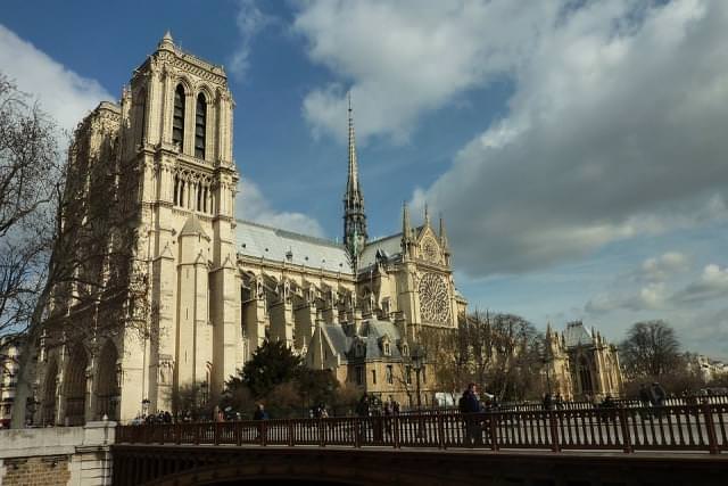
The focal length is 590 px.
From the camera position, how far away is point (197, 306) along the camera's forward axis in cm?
5041

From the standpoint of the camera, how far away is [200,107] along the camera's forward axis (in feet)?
204

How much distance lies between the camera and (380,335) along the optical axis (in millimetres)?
54250

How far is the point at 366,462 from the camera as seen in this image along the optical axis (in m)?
12.7

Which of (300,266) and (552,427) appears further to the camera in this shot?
(300,266)

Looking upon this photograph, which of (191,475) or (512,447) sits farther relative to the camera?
(191,475)

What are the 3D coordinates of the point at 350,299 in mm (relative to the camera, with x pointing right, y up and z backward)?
(-1450, -6305, -65812)

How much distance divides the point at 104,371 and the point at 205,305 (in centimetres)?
1003

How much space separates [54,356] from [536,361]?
46650 millimetres

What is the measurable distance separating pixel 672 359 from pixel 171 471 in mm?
63546

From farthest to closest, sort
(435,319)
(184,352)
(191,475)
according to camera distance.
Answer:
(435,319) → (184,352) → (191,475)

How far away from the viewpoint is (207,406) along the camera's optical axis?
139 ft

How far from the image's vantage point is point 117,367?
4678 cm

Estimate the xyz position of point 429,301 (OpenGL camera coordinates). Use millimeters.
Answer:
(7871, -6981, -71438)

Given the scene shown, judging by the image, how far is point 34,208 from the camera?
76.3 feet

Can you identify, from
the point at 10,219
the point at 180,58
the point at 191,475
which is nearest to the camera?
the point at 191,475

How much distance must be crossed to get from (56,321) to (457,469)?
1882cm

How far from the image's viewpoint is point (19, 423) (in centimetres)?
2244

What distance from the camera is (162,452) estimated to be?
19594 millimetres

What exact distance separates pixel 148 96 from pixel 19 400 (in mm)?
39768

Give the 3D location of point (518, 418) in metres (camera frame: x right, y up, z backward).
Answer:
(2.78, -3.16, -10.70)

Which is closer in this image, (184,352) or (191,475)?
(191,475)

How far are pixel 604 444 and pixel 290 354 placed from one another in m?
35.4
